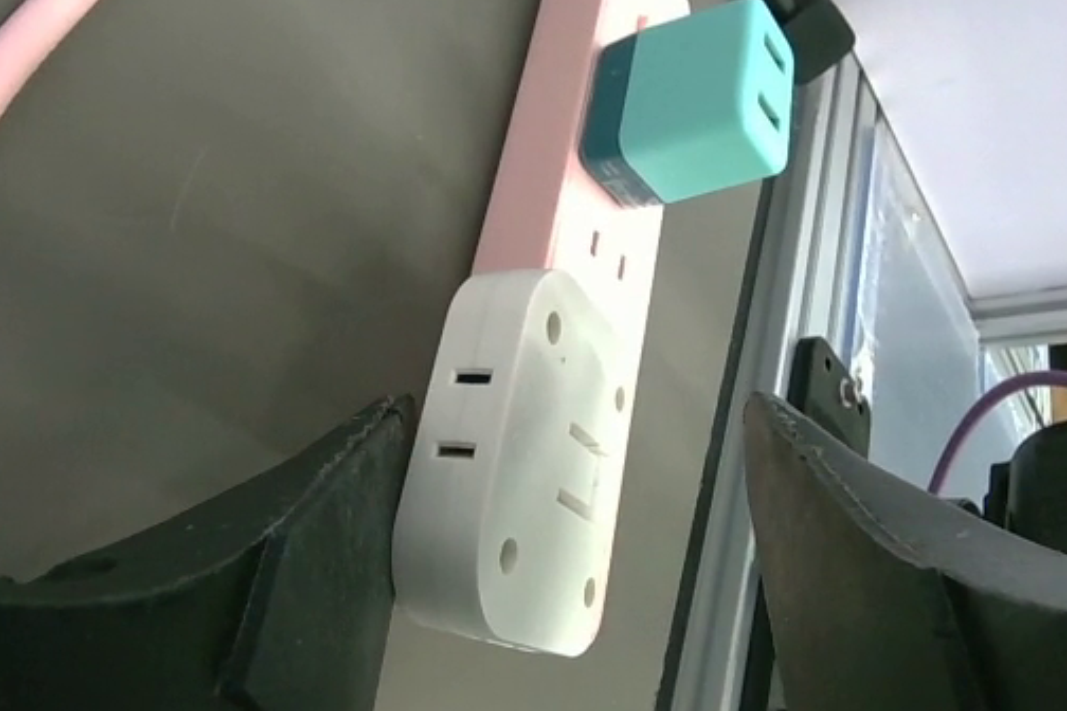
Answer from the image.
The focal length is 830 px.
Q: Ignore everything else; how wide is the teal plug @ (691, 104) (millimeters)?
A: 52 mm.
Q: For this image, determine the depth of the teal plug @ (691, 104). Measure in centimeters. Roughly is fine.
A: 19 cm.
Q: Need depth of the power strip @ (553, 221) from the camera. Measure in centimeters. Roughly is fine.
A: 20 cm.
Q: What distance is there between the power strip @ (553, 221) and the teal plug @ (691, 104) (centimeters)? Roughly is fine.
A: 4 cm.
